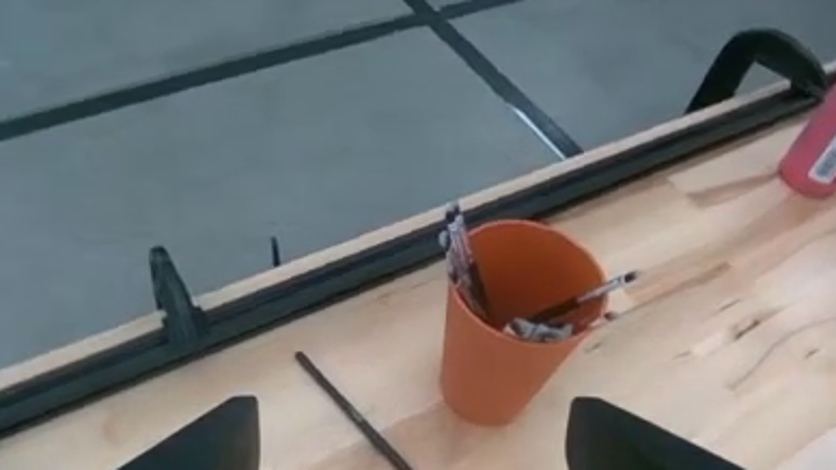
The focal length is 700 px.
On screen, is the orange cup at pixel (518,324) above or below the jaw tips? The orange cup at pixel (518,324) appears above the jaw tips in the picture.
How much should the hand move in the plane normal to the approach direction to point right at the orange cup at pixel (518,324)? In the tool frame, pointing the fingers straight at the orange cup at pixel (518,324) calls for a shift of 5.9 cm to the right and 6.4 cm down.
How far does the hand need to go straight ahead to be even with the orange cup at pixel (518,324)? Close to 19.7 cm.
